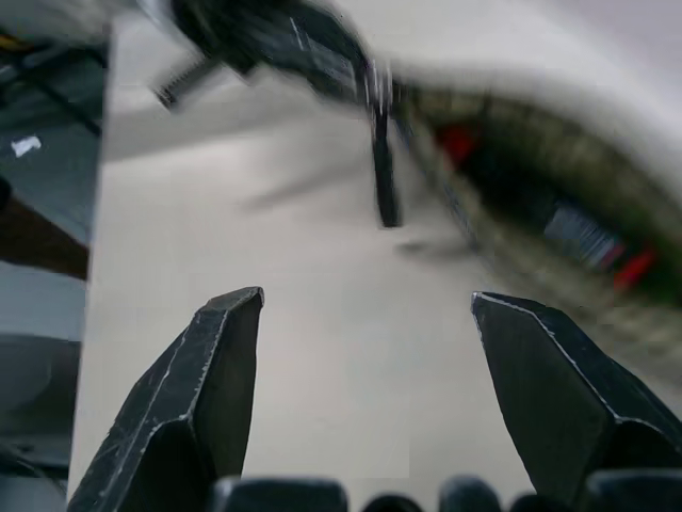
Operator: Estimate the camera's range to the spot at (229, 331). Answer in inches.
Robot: 2.9 inches
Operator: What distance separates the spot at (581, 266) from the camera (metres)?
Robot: 0.190 metres
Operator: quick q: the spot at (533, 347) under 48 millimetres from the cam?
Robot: no
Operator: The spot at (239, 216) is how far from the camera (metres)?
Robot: 0.257 metres
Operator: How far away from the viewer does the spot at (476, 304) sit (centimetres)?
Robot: 10.4 centimetres
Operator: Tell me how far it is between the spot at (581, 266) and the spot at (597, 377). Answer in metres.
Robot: 0.146 metres
